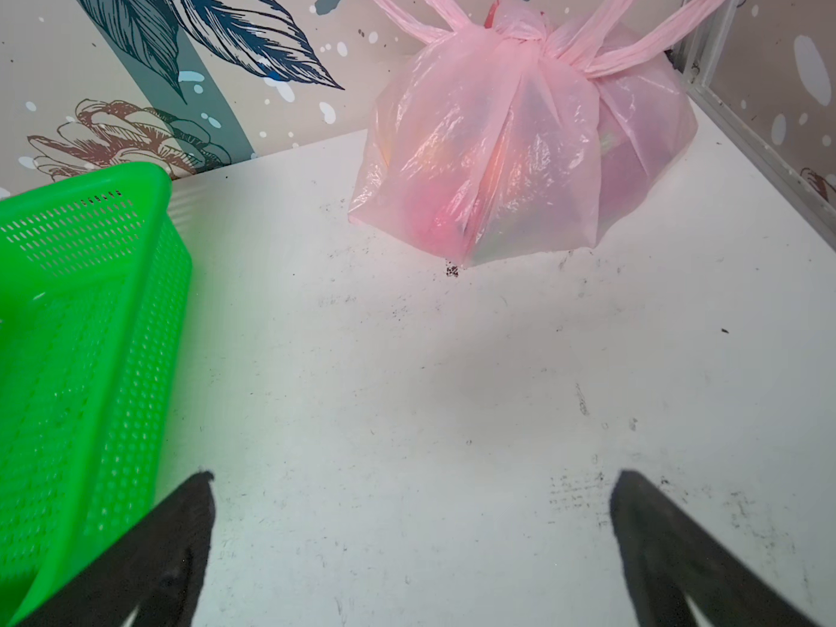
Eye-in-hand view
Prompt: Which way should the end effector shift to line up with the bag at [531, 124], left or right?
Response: right

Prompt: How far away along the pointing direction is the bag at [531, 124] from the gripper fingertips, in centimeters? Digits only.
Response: 24.2

